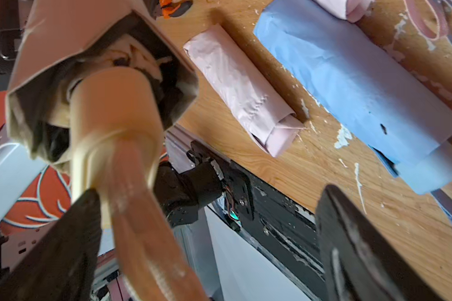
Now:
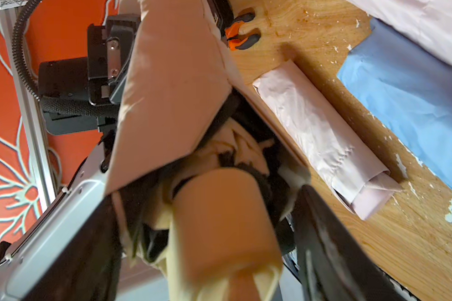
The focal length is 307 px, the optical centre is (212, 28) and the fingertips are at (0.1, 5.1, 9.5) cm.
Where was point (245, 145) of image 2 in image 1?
[141, 56]
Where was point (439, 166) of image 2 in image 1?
[327, 100]
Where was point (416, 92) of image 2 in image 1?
[311, 39]
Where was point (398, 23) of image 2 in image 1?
out of view
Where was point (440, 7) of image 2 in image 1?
out of view
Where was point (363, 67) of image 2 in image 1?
[273, 22]
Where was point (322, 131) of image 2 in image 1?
[242, 84]
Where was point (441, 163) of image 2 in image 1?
[327, 96]
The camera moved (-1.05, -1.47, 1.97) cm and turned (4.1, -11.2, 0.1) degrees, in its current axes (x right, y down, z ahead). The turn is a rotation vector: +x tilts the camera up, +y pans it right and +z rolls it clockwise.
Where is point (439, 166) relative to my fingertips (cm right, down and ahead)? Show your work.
In image 1: (327, 100)
Lens distortion: small
Corrected for the turn = (327, 100) rotated by (-4.1, 11.2, -0.1) degrees = (406, 132)
Disparity in y = 132 − 166 = -34 px
Pixels from centre = 132 − 28 = 104 px
Depth = (focal length × move down − pixels from centre × move ahead) / disparity = (307 × (-1.47) − 104 × 1.97) / (-34) = (-451.29 − 204.88) / (-34) = -656.17 / (-34) = 19.3 cm
Right of the camera ≈ 14.4 cm
Down from the camera ≈ 8.1 cm
Offset = (right, down, depth) − fingertips = (14.4, 8.1, 19.3) − (0.1, 5.1, 9.5) = (14.3, 3.0, 9.8) cm
Would the fingertips close on that exact spot? no
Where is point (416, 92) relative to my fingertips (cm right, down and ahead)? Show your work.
In image 1: (311, 39)
Lens distortion: small
Corrected for the turn = (311, 39) rotated by (-4.1, 11.2, -0.1) degrees = (384, 63)
Disparity in x = 384 − 416 = -32 px
Pixels from centre = 384 − 212 = 172 px
Depth = (focal length × move right − pixels from centre × move ahead) / disparity = (307 × (-1.05) − 172 × 1.97) / (-32) = (-322.35 − 338.84) / (-32) = -661.19 / (-32) = 20.7 cm
Right of the camera ≈ 13.8 cm
Down from the camera ≈ 4.0 cm
Offset = (right, down, depth) − fingertips = (13.8, 4.0, 20.7) − (0.1, 5.1, 9.5) = (13.7, -1.1, 11.2) cm
Would the fingertips close on that exact spot? no
